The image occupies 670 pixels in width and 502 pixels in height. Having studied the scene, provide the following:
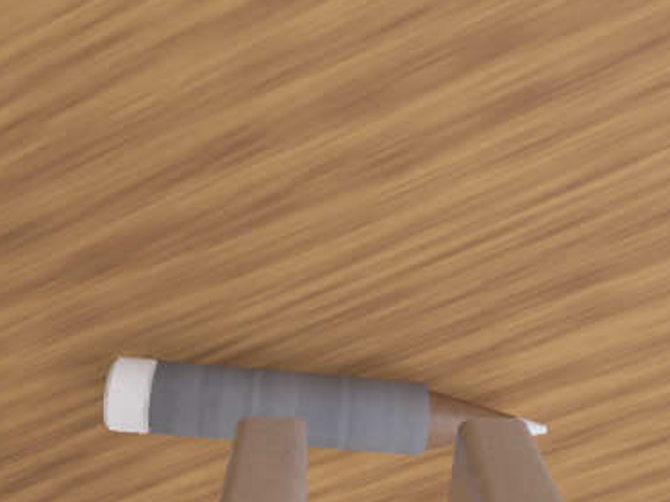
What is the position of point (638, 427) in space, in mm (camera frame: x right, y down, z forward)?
(63, 37, 157)

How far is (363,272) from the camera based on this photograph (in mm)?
139

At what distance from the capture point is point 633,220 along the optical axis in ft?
0.444

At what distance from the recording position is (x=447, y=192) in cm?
13.2

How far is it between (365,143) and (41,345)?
7.6 cm

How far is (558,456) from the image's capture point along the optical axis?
16.0 centimetres

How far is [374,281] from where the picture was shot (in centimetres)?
14.0

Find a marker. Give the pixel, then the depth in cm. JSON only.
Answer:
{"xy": [279, 392], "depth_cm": 13.8}

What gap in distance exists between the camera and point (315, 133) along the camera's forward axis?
127mm

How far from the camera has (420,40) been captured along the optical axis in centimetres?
12.0

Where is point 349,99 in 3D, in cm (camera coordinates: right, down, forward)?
(0.2, -2.6, 12.4)

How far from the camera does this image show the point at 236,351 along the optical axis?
146mm
